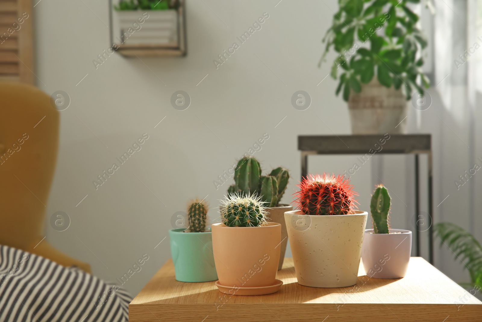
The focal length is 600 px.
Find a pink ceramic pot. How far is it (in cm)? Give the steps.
Location: (386, 253)
Edge pixels: (365, 269), (411, 236)
Size in pixels = sqrt((411 - 365)^2 + (269 - 236)^2) = 57 px
Physical size ≈ 10.4 cm
Depth = focal length * physical size / size in pixels = 600 * 10.4 / 57 = 109.5 cm
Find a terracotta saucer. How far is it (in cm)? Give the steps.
Location: (249, 289)
Edge pixels: (219, 290), (279, 288)
Size in pixels = sqrt((279 - 219)^2 + (290 - 288)^2) = 60 px
Physical size ≈ 10.0 cm
Depth = focal length * physical size / size in pixels = 600 * 10.0 / 60 = 100.0 cm
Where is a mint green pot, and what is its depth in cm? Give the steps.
Location: (192, 256)
Edge pixels: (180, 229), (205, 281)
Size in pixels = sqrt((205 - 180)^2 + (281 - 229)^2) = 58 px
Physical size ≈ 10.8 cm
Depth = focal length * physical size / size in pixels = 600 * 10.8 / 58 = 111.7 cm
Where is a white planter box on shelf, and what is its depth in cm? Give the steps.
Location: (150, 28)
Edge pixels: (119, 25), (178, 30)
Size in pixels = sqrt((178 - 119)^2 + (30 - 25)^2) = 59 px
Physical size ≈ 20.0 cm
Depth = focal length * physical size / size in pixels = 600 * 20.0 / 59 = 203.4 cm
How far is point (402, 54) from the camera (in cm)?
186.5
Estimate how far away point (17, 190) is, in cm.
182.6
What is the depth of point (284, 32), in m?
2.232
